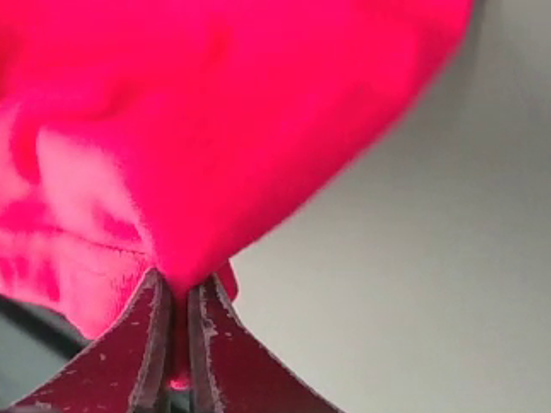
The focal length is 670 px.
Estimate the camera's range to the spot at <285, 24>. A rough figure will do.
18 cm
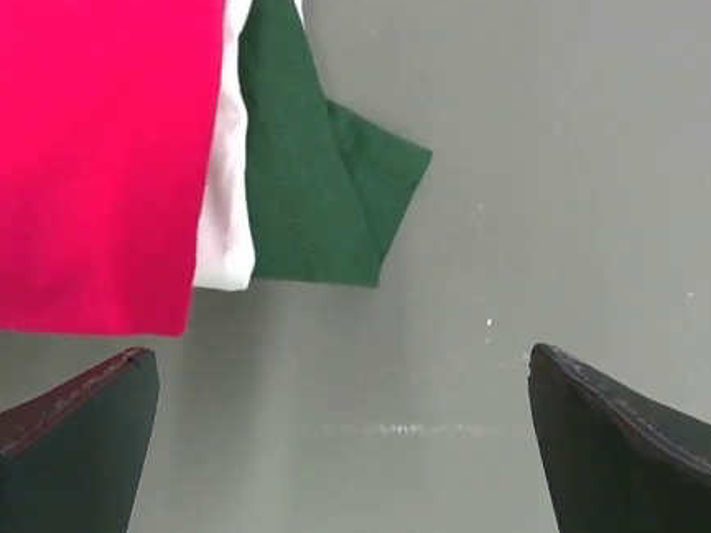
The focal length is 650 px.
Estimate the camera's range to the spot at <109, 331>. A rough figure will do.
18 cm
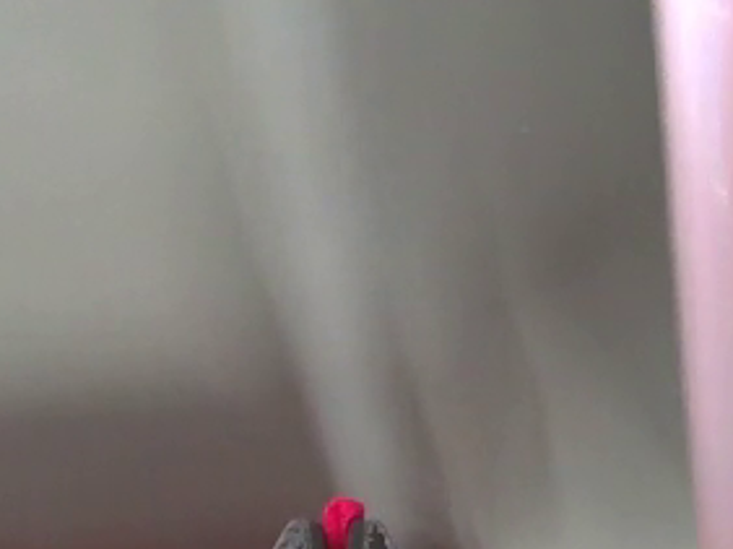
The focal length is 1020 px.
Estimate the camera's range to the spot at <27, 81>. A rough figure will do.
18 cm
